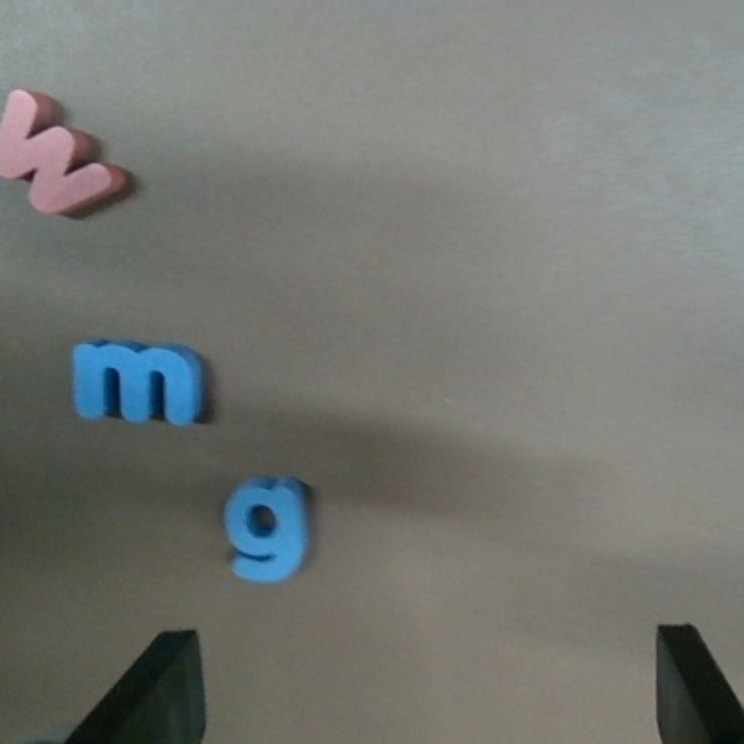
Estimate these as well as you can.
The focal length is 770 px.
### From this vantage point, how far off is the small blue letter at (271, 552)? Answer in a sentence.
That's 24.6 cm.

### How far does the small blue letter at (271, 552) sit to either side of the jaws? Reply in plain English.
For the small blue letter at (271, 552): 5.6 cm to the left.

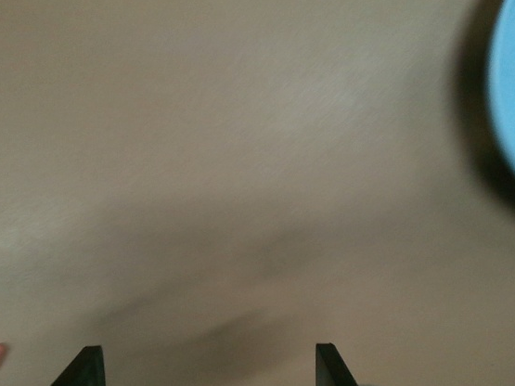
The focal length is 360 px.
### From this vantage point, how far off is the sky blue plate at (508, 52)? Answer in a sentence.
That's 20.3 cm.

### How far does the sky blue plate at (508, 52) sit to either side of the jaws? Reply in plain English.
For the sky blue plate at (508, 52): 16.8 cm to the right.

